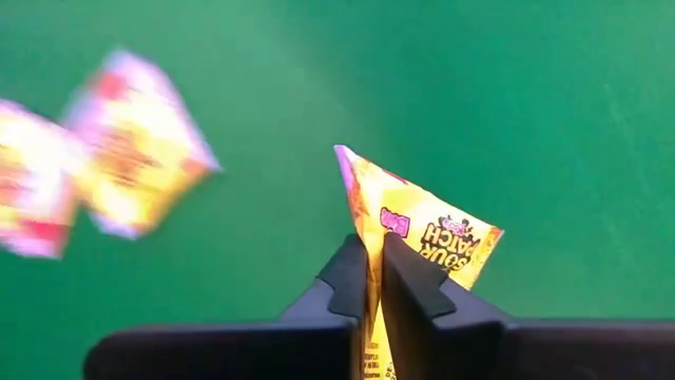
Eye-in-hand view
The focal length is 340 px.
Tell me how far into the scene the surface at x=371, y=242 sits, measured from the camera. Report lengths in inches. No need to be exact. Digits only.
4

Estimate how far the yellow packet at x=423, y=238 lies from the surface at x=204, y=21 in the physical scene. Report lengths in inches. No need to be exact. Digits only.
7

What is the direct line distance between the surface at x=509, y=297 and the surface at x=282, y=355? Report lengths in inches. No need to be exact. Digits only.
7

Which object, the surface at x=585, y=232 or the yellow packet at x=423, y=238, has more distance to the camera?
surface at x=585, y=232

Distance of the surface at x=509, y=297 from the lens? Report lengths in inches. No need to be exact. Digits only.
7

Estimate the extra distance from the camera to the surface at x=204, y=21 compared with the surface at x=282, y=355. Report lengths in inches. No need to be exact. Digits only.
6

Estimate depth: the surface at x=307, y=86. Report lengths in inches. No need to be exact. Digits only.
7

